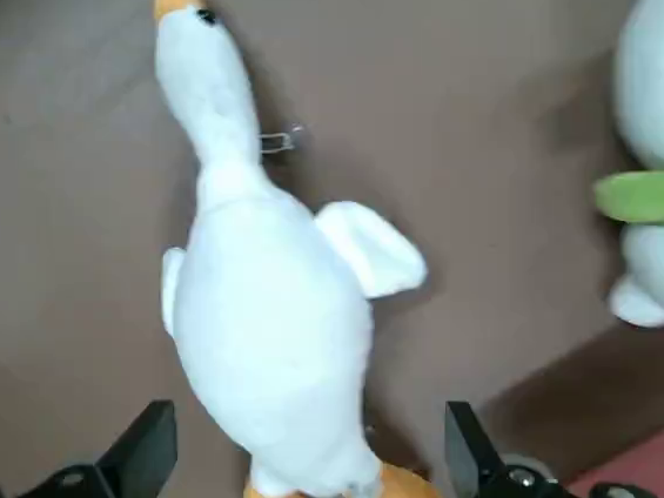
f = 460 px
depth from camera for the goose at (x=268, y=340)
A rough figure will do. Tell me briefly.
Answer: Depth: 216 mm.
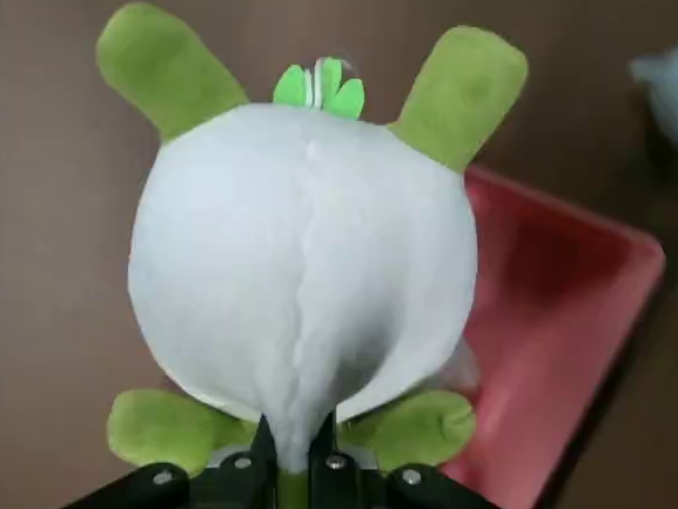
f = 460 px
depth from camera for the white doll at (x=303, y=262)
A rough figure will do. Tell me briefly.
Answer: Depth: 132 mm.
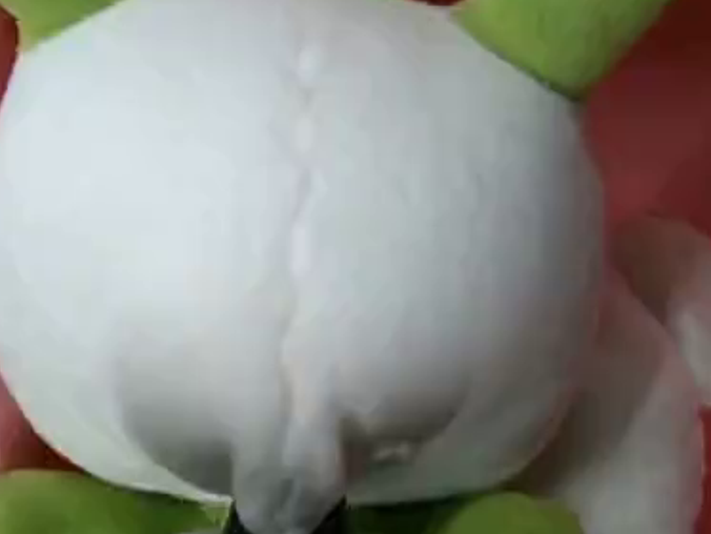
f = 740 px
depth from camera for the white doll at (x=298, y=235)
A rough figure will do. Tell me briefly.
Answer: Depth: 124 mm.
